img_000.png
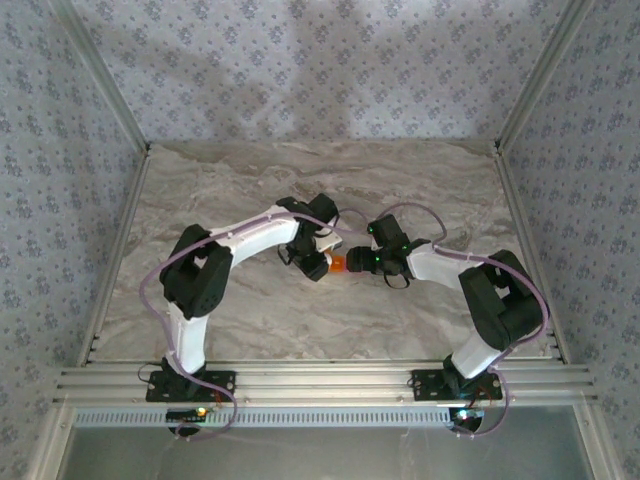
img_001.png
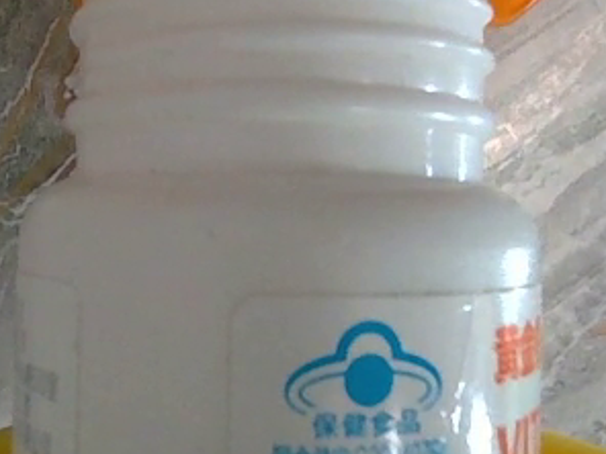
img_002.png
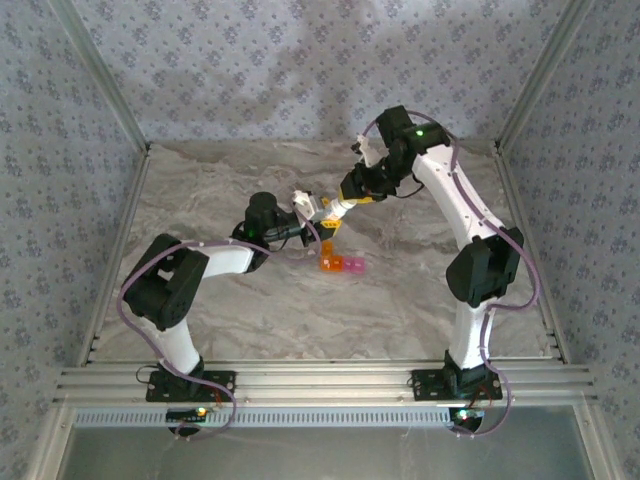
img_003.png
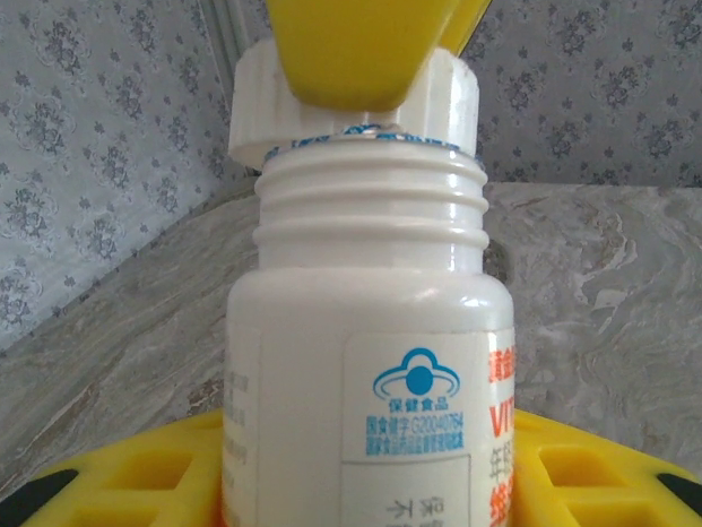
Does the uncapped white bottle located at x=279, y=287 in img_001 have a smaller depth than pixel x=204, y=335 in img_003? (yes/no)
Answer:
yes
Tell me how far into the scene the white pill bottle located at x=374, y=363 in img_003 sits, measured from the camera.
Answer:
approximately 5.1 cm
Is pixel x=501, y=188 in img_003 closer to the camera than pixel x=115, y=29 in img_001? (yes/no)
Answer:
no
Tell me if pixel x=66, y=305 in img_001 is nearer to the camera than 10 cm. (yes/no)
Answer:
yes
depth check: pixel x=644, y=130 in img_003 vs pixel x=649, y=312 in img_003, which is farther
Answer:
pixel x=644, y=130 in img_003
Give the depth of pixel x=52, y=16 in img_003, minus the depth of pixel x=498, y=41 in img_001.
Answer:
33.5 cm
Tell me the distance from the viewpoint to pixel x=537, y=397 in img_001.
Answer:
approximately 6.6 cm
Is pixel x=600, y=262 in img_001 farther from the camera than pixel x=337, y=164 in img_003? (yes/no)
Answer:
yes
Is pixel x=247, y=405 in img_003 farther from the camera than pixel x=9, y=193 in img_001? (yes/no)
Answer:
no
